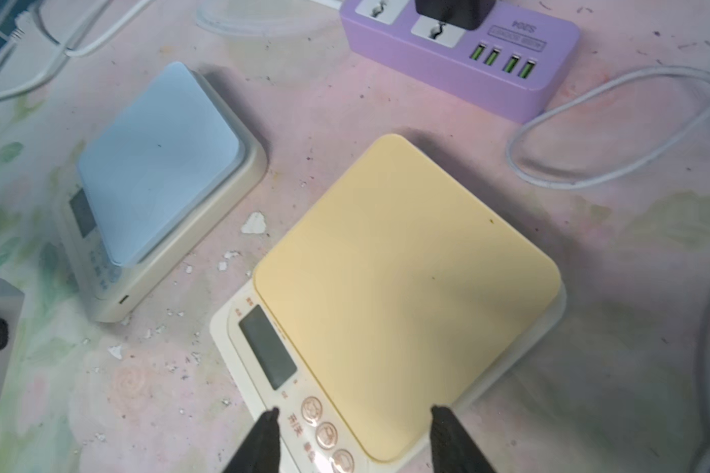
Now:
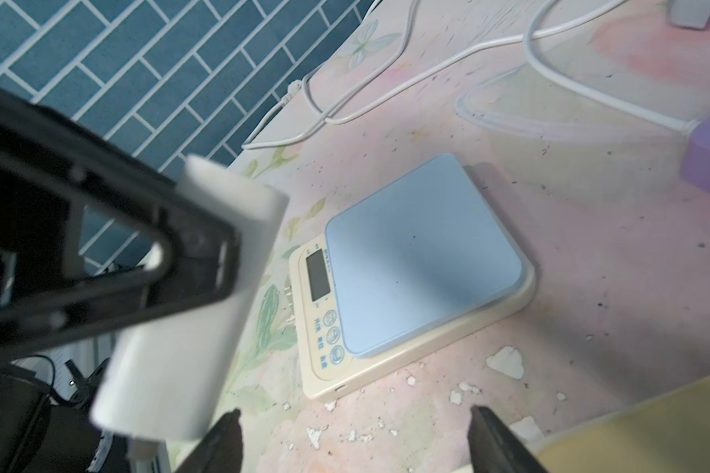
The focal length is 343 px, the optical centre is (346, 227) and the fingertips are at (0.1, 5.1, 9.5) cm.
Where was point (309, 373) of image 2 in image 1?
[92, 300]
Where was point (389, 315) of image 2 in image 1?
[147, 218]
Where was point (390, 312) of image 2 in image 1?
[148, 215]
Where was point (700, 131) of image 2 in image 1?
[343, 7]
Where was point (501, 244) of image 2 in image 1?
[224, 129]
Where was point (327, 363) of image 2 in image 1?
[107, 284]
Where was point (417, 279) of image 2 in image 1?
[165, 181]
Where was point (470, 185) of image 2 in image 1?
[197, 85]
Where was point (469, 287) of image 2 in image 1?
[205, 171]
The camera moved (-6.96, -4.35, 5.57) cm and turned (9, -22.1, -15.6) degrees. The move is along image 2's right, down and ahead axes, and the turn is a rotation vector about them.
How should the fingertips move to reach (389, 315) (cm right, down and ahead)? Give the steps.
Same point in image 1: (147, 218)
Lens distortion: small
Corrected for the turn = (147, 218) rotated by (-9, 22.1, 15.6) degrees = (298, 240)
Shift in x = 298 - 389 = -91 px
Pixels from centre = 298 - 346 = -48 px
Depth = (focal length * move right - pixels from centre * move ahead) / shift = (343 * (-6.96) - (-48) * 5.57) / (-91) = (-2387.28 - (-267.36)) / (-91) = -2119.92 / (-91) = 23.3 cm
Right of the camera ~ 2.9 cm
Down from the camera ~ 5.6 cm
Offset = (right, down, depth) - fingertips = (2.9, 5.6, 23.3) - (0.1, 5.1, 9.5) = (2.8, 0.5, 13.8) cm
Between the fingers? no
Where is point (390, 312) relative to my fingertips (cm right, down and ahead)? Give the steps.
Same point in image 1: (148, 215)
Lens distortion: small
Corrected for the turn = (148, 215) rotated by (-9, 22.1, 15.6) degrees = (300, 238)
Shift in x = 300 - 390 = -90 px
Pixels from centre = 300 - 346 = -46 px
Depth = (focal length * move right - pixels from centre * move ahead) / shift = (343 * (-6.96) - (-46) * 5.57) / (-90) = (-2387.28 - (-256.22)) / (-90) = -2131.06 / (-90) = 23.7 cm
Right of the camera ~ 3.0 cm
Down from the camera ~ 5.4 cm
Offset = (right, down, depth) - fingertips = (3.0, 5.4, 23.7) - (0.1, 5.1, 9.5) = (2.9, 0.3, 14.2) cm
Between the fingers? no
